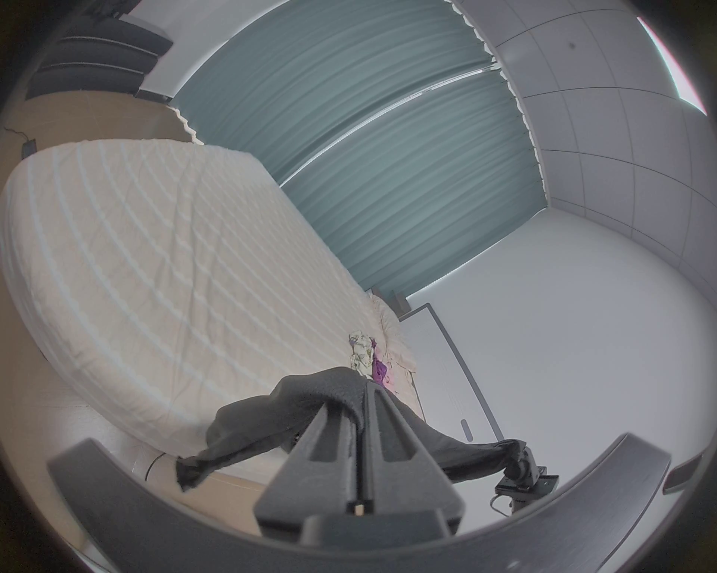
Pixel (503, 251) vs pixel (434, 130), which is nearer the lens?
Pixel (434, 130) is closer to the camera.
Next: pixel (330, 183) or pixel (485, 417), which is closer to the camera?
Pixel (485, 417) is closest.
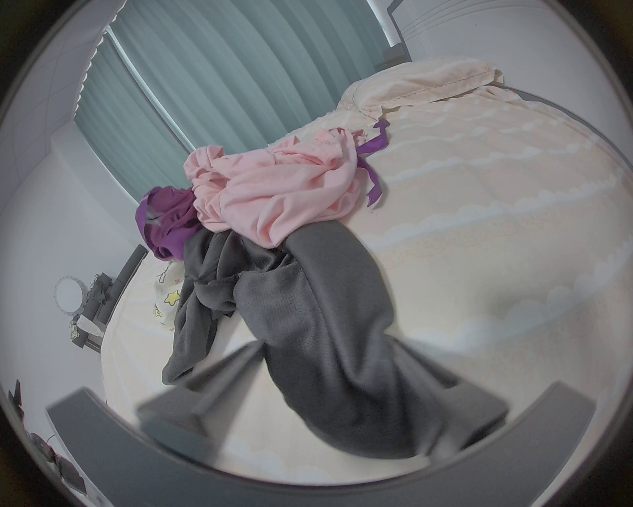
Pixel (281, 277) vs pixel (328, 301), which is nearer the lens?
Pixel (328, 301) is closer to the camera.
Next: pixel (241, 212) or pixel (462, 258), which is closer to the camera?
Pixel (462, 258) is closest.
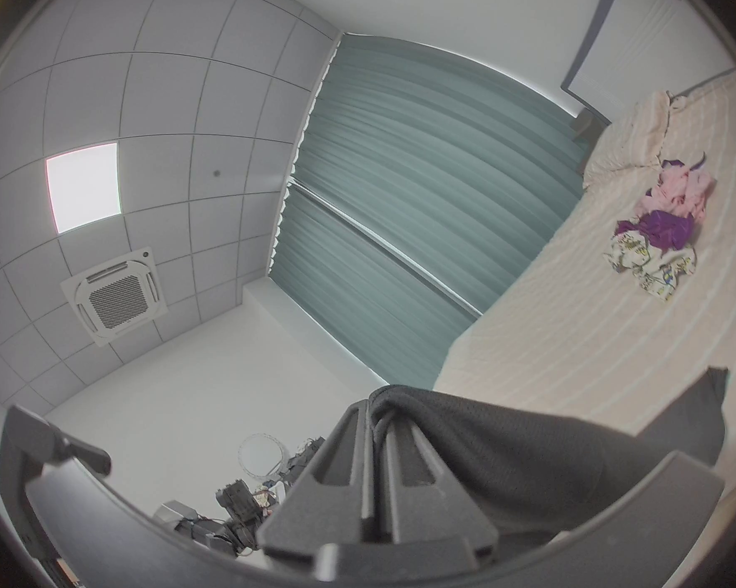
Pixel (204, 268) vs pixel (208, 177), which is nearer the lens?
Pixel (208, 177) is closer to the camera.
